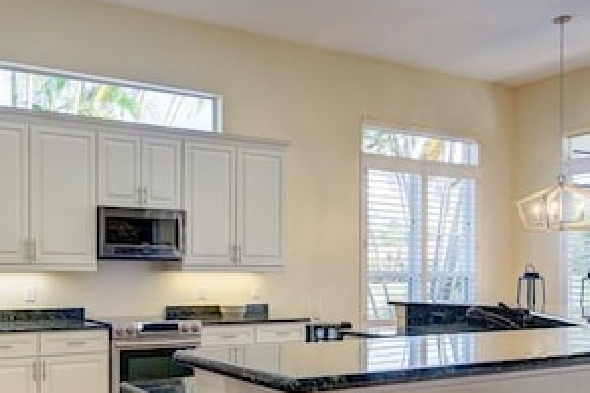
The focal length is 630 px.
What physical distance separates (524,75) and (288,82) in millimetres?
2989

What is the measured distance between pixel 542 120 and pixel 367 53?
93.5 inches

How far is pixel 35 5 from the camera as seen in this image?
4.92 m

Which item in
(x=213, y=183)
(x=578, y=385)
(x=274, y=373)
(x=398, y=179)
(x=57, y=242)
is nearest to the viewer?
(x=274, y=373)

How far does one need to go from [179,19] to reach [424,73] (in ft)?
9.91

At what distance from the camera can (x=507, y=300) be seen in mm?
8146

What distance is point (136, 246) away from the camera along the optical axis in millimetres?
4771

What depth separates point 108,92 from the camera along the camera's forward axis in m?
5.32

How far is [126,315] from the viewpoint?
5057 millimetres

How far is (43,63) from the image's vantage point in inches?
193

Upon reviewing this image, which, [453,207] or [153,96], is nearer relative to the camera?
[153,96]

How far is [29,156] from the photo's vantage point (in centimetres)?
433

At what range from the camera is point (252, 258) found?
18.0ft

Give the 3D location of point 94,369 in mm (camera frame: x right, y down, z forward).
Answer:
(-1426, 1233, 4252)

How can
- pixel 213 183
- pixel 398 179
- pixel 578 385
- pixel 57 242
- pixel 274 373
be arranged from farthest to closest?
pixel 398 179 → pixel 213 183 → pixel 57 242 → pixel 578 385 → pixel 274 373

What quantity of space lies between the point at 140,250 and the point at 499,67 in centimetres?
469

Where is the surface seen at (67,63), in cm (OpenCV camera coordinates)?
(-183, -107, 502)

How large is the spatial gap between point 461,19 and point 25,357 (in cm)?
464

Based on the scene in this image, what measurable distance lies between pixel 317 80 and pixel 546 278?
3.49 m

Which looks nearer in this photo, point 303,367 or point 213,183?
point 303,367

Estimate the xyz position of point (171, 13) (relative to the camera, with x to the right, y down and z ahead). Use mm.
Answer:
(-1086, -1558, 5564)

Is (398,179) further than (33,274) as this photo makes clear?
Yes

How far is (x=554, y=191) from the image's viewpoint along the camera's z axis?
16.9 ft
